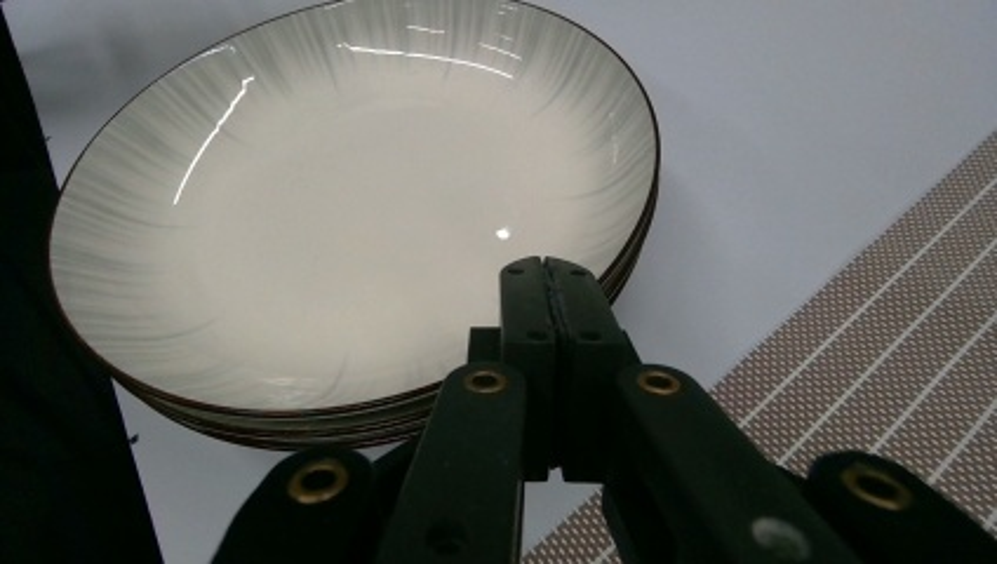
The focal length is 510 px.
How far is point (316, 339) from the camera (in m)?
0.162
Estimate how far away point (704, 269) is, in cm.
17.2
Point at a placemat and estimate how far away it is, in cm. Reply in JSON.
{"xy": [866, 379], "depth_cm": 14.3}
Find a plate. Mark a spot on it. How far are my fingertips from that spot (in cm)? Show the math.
Where the fingertips would meet: at (537, 321), depth ≈ 11.2 cm
Plate: at (393, 146), depth ≈ 20.9 cm
Forward = object depth − fingertip depth = 20.9 − 11.2 = 9.7 cm
Right of the fingertips ≈ -5.1 cm
Down from the fingertips ≈ -6.4 cm
Straight-line distance = √(forward² + right² + down²) = √(9.7² + (-5.1)² + (-6.4)²) = 12.7 cm
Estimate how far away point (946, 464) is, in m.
0.128
